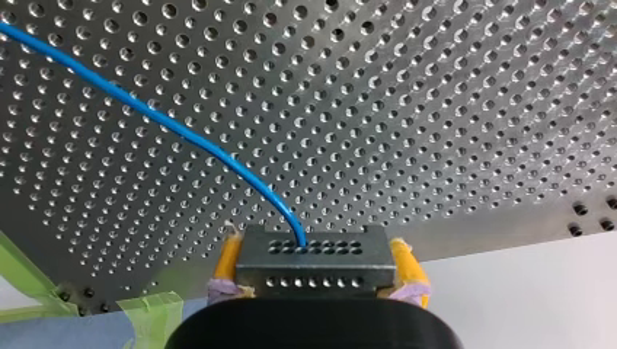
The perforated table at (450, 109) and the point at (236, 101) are 161 mm apart.
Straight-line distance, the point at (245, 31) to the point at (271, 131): 80 mm.
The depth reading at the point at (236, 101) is 322 mm.
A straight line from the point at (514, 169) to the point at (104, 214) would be 362 mm long.
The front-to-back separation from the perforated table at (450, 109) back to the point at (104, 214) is 64 mm.
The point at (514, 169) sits 374 mm from the camera.
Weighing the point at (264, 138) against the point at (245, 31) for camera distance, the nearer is the point at (245, 31).
